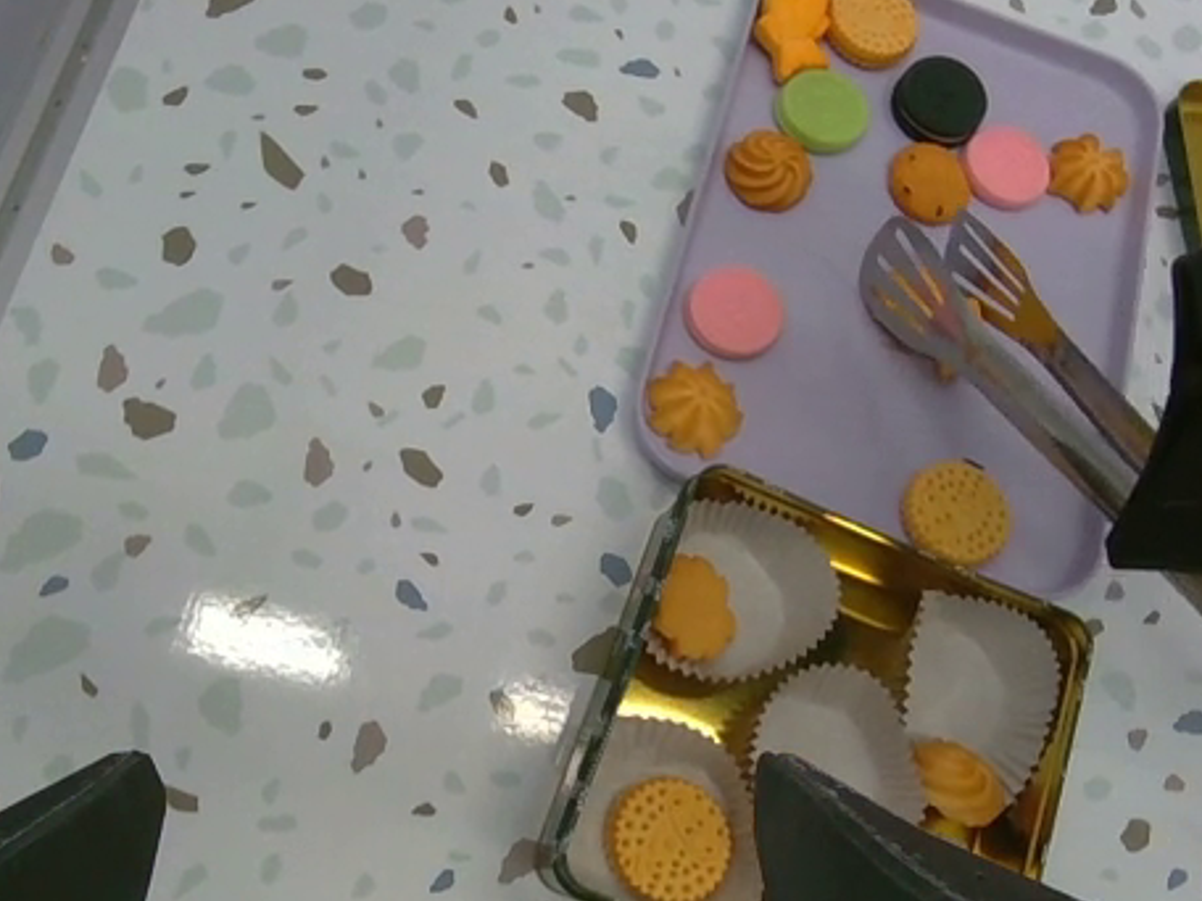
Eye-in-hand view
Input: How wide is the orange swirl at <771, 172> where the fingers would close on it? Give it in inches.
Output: Roughly 1.6 in.
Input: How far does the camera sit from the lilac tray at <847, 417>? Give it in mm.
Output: Somewhere near 462 mm.
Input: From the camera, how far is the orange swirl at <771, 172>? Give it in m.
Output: The depth is 0.476 m.
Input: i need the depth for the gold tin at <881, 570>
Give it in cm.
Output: About 41.2 cm from the camera.
